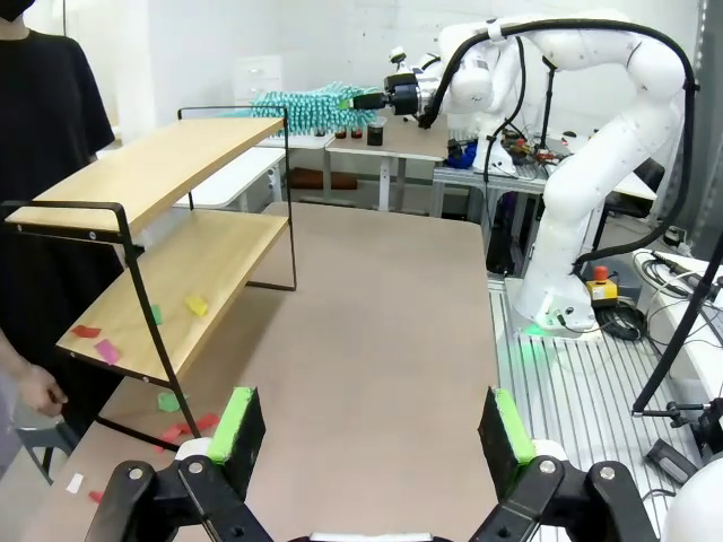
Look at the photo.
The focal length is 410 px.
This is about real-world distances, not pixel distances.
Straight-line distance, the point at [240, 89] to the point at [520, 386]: 197.2 cm.
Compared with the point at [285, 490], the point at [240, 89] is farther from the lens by 150.3 cm.
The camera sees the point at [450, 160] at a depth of 199.8 cm.
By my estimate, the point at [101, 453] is 46.4 cm from the camera.
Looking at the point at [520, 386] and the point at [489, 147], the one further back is the point at [489, 147].
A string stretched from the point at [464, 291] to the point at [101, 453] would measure 72.6 cm.
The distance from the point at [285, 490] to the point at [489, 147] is 177.3 cm.
